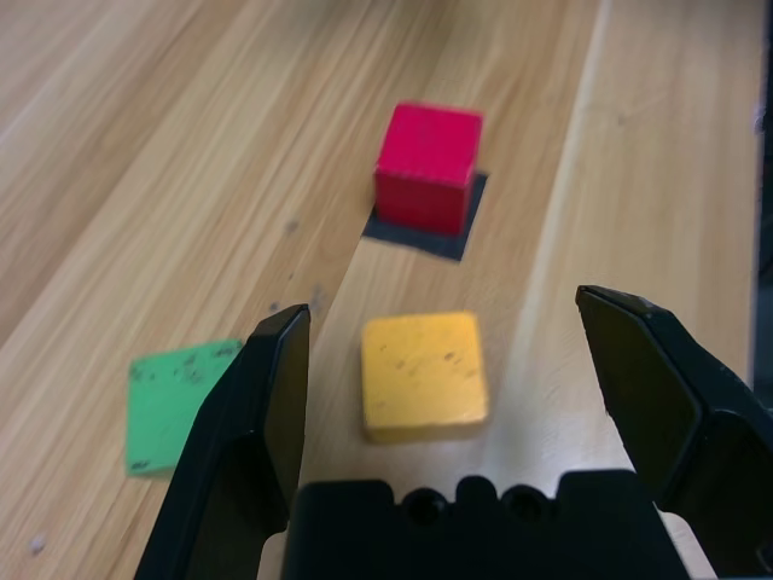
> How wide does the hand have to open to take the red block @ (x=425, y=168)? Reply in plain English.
roughly 39 mm
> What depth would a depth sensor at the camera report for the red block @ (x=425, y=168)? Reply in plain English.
The red block @ (x=425, y=168) sits about 192 mm away.
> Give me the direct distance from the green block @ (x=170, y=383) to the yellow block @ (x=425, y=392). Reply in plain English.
87 mm or so.
